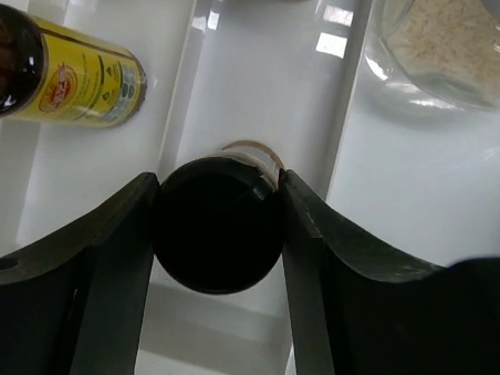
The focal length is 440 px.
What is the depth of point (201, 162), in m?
0.13
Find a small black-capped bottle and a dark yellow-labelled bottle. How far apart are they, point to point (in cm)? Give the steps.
Small black-capped bottle: at (216, 226), depth ≈ 12.5 cm
Dark yellow-labelled bottle: at (45, 82), depth ≈ 14.0 cm
Gap across the image ≈ 7.0 cm
Depth gap = 14.0 - 12.5 = 1.5 cm
Distance = √(gap across the image² + depth gap²) = √(7.0² + 1.5²) = 7.2 cm
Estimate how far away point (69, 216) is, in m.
0.24
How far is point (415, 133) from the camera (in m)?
0.22
